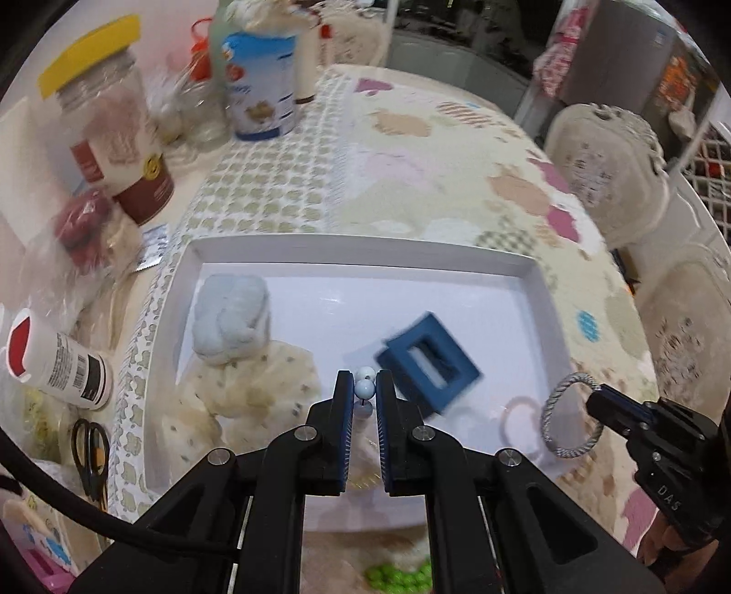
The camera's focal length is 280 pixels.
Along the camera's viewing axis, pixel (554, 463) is 18.6 cm out.
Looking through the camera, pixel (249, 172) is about 30.3 cm away.
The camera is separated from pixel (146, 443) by 13.0 cm.
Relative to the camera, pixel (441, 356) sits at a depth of 19.7 cm.
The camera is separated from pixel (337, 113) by 40.3 cm.
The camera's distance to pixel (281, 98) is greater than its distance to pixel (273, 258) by 6.0 cm.
